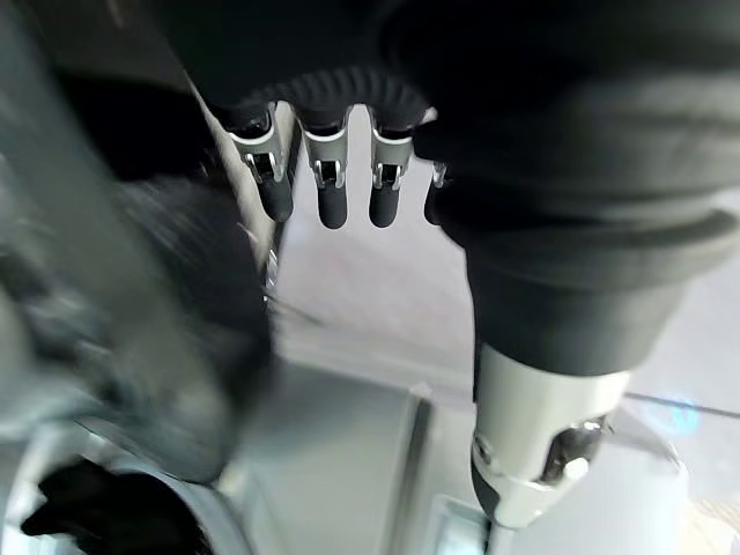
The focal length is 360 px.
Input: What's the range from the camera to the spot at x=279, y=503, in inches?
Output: 11.9 inches.
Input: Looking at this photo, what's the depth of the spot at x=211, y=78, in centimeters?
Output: 7.6 centimeters.
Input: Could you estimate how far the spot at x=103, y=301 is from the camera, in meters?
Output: 0.166 meters.
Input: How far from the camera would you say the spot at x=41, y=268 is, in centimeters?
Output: 15.1 centimeters.
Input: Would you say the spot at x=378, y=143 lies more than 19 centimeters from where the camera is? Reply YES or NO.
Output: NO.
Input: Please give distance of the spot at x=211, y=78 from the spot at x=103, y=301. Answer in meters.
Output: 0.136 meters.
